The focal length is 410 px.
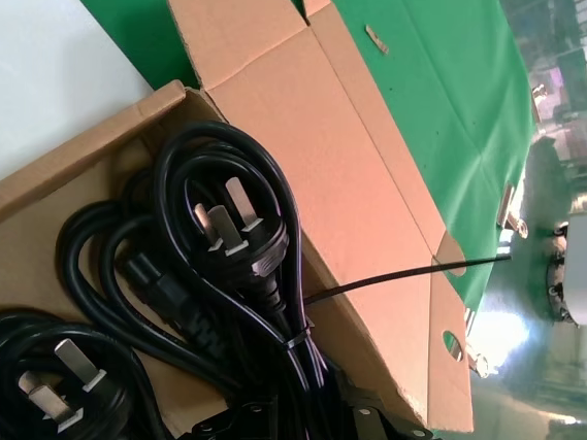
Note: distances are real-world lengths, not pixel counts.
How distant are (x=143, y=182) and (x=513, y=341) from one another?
2.929 m

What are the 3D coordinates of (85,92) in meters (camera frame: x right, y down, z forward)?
(-0.096, -0.059, 0.185)

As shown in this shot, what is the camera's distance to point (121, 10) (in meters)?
0.205

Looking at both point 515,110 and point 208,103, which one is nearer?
point 208,103

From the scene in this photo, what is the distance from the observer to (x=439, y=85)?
45.0 centimetres

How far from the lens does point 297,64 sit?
259 millimetres

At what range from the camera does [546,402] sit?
2.853 meters

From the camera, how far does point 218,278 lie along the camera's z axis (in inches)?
5.70

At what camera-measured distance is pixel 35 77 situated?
0.171 meters

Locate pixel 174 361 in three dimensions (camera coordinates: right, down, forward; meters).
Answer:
(-0.055, 0.065, 0.182)

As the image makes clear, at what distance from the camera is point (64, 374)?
14.7 centimetres

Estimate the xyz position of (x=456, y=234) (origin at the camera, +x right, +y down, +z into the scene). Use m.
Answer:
(0.175, 0.016, 0.438)

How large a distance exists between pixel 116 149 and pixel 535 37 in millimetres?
4568

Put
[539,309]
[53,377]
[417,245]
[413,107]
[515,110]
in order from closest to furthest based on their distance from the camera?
[53,377] < [417,245] < [413,107] < [515,110] < [539,309]

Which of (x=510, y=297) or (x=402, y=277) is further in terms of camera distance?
(x=510, y=297)

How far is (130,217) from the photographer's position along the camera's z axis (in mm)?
175

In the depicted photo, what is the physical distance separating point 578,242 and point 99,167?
358.3 centimetres

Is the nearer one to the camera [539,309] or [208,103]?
[208,103]

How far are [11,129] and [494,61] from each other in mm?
596

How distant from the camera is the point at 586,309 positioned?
278.5 centimetres

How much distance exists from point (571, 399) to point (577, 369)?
0.241 metres

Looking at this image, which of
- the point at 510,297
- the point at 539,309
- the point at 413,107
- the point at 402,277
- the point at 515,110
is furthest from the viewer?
the point at 539,309

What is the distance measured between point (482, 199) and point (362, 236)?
305 millimetres
